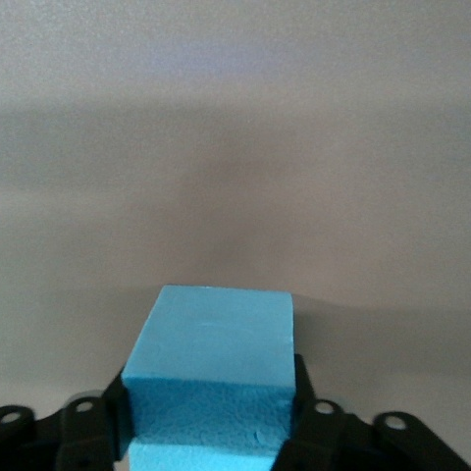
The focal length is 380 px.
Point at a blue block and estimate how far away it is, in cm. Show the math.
Location: (208, 375)
Edges: (123, 378), (293, 378)
Apparent span = 293 − 123 = 170 px
Actual span ≈ 5.5 cm
Distance from the camera = focal length × actual span / apparent span = 380 × 5.5 / 170 = 12.3 cm
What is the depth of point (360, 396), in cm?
19.1
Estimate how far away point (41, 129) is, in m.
0.146
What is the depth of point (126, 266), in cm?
17.0
